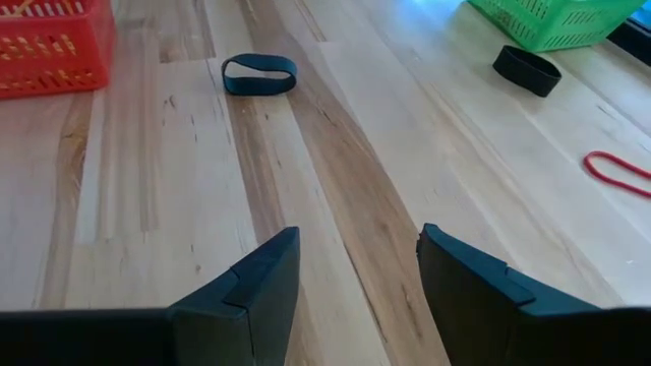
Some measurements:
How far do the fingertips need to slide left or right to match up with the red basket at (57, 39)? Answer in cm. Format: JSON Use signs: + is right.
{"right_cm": -17.5}

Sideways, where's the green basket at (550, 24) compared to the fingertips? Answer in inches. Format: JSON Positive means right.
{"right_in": 7.3}

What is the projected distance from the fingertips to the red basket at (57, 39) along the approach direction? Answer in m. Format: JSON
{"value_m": 0.118}

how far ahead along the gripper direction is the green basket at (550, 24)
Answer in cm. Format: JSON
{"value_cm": 22.8}

